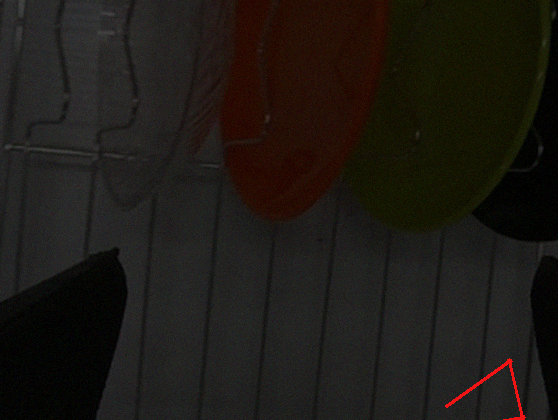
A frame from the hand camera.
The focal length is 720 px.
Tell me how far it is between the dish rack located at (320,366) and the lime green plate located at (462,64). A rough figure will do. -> 19 centimetres
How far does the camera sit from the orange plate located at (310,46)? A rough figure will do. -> 29 centimetres
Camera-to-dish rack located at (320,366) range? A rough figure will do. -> 39 centimetres
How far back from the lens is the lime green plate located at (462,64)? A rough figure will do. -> 29 centimetres
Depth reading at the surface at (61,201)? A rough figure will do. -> 38 centimetres
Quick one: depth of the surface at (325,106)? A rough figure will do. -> 27 centimetres
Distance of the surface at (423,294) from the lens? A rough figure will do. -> 40 centimetres
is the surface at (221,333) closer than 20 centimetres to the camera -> No
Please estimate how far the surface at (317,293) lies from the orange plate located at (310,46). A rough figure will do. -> 15 centimetres
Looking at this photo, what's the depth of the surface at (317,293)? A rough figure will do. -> 39 centimetres
